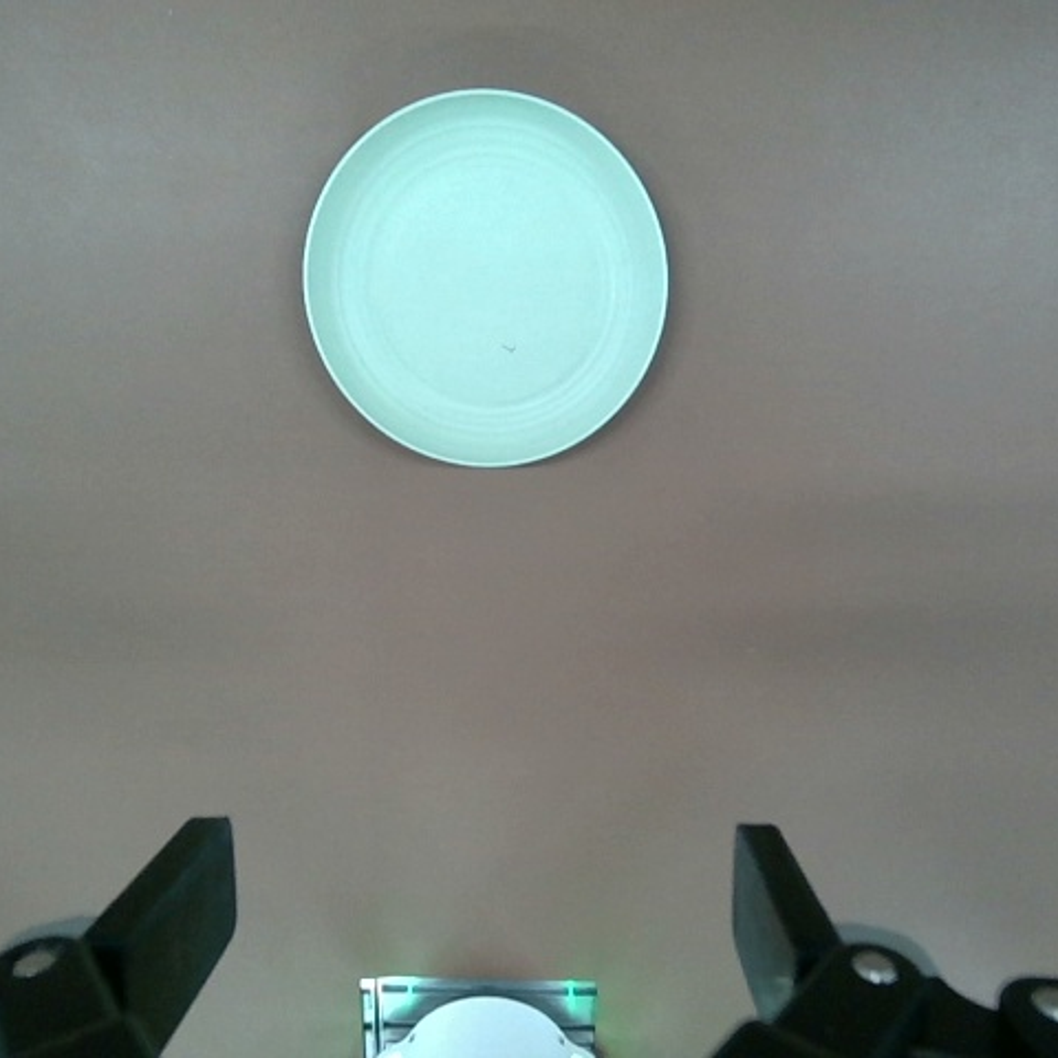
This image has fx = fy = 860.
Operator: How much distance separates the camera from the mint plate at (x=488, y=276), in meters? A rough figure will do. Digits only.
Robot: 0.55
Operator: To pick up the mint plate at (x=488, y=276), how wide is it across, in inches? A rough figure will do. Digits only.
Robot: 9
